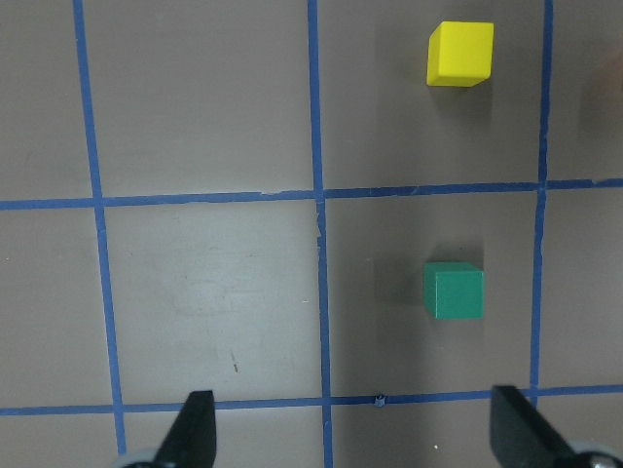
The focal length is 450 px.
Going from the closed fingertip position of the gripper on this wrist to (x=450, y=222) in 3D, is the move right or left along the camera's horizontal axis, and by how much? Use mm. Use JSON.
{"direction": "right", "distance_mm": 136}

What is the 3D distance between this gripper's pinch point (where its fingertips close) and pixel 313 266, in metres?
0.340

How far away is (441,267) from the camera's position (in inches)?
18.52

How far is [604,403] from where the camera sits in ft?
1.721

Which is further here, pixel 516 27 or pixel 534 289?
pixel 534 289

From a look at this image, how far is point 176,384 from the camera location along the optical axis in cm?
51.7

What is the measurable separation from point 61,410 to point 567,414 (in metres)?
0.587

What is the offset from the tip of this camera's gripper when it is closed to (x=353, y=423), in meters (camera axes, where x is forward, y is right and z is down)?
(0.365, 0.034, 0.161)

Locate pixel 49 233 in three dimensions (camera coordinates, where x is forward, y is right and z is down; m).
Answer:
(0.491, -0.288, -0.003)

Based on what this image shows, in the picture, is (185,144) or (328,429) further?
(328,429)

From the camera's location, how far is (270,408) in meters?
0.522

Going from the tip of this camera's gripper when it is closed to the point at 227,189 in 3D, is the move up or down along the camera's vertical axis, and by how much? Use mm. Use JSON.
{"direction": "up", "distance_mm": 107}

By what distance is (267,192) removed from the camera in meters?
0.487

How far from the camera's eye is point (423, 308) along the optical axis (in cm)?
50.6

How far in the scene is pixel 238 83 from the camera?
1.544 feet

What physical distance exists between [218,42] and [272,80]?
6.6 cm

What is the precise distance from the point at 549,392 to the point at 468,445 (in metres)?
0.112

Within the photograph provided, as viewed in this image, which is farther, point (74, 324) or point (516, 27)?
point (74, 324)

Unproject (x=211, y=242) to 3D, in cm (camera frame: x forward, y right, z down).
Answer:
(49.4, -11.2, 0.7)

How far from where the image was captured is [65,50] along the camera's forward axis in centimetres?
46.4

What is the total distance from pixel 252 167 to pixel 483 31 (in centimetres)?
26.0

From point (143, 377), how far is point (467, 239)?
39.7cm

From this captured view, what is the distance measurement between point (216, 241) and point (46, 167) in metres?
0.196

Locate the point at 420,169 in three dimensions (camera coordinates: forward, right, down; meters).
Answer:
(0.485, 0.114, -0.071)

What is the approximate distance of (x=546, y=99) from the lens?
1.562ft
